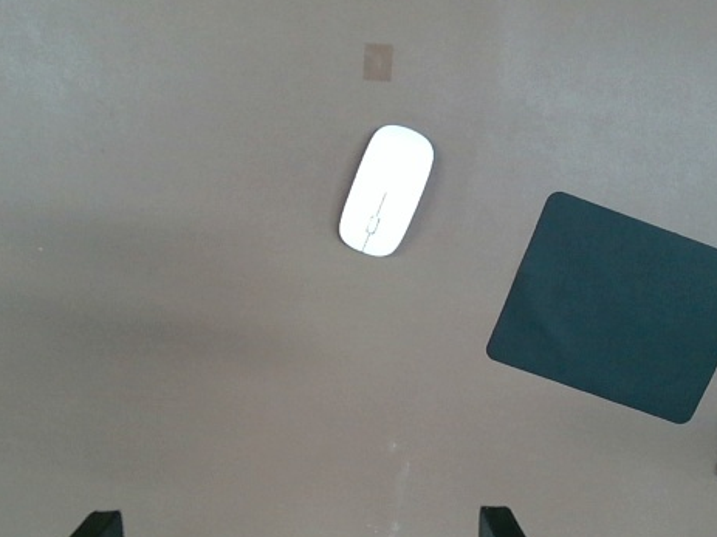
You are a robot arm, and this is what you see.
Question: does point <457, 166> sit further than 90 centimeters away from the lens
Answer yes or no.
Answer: no

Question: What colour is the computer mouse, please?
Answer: White

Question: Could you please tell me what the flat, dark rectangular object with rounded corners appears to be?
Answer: A mouse pad

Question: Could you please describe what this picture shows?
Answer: A white computer mouse and a dark mouse pad lie on a plain greyish-brown surface, with the dark tips of a gripper at the bottom edge.

